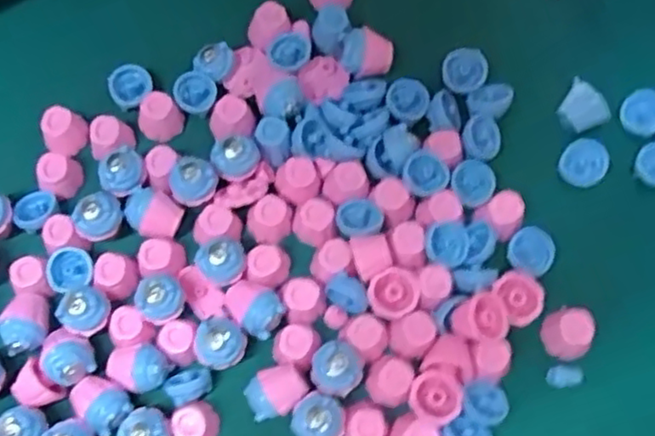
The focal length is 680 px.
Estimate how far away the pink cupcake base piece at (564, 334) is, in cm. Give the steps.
Edges: (539, 334), (596, 334)
Physical span ≈ 2.3 cm
Span in the image = 596 − 539 = 57 px
Distance = focal length × physical span ÷ span in the image = 680 × 2.3 ÷ 57 = 27.4 cm
